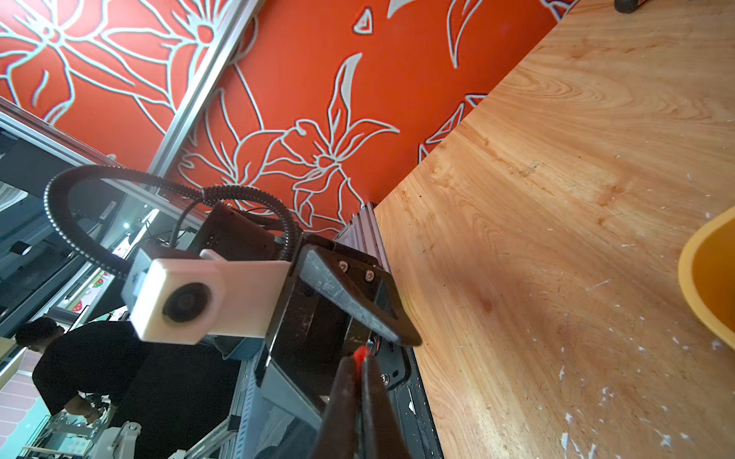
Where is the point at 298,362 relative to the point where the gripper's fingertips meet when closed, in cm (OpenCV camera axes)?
(-3.8, 2.9, 6.4)

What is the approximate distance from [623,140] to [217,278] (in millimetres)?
418

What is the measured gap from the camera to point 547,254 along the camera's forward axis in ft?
0.947

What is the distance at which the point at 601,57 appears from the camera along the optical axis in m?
0.366

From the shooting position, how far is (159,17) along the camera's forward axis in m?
0.435

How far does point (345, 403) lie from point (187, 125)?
1.930 ft

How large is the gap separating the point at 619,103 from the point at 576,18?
0.773 feet

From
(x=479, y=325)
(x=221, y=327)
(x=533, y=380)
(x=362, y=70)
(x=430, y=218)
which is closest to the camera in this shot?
(x=221, y=327)

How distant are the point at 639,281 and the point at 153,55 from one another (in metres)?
0.737

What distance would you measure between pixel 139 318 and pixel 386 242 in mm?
440

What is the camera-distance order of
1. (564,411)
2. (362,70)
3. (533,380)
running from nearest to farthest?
1. (564,411)
2. (533,380)
3. (362,70)

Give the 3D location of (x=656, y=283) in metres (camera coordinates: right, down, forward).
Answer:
(0.249, 0.047, 0.215)

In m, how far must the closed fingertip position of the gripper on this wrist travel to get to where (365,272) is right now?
0.082

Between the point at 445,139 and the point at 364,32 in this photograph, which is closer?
the point at 364,32

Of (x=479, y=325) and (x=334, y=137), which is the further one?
(x=334, y=137)

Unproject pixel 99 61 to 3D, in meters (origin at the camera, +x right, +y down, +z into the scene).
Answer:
(-0.463, -0.270, 0.457)

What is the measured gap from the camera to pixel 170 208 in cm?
58.3

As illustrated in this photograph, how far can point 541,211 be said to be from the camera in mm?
319

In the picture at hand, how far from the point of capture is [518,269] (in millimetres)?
305

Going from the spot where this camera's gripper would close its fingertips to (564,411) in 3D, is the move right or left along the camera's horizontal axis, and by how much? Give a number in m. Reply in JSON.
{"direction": "right", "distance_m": 0.173}

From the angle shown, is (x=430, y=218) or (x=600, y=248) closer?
(x=600, y=248)

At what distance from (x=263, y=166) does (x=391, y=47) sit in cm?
36.1

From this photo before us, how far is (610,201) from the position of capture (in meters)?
0.269

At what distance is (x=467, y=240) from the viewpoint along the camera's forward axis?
0.382 m

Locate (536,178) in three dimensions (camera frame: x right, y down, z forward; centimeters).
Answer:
(24.0, -5.8, 34.8)

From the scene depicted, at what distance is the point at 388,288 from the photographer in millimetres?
181

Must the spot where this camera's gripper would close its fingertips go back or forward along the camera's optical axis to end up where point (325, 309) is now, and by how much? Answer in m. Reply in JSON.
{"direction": "forward", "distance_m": 0.074}
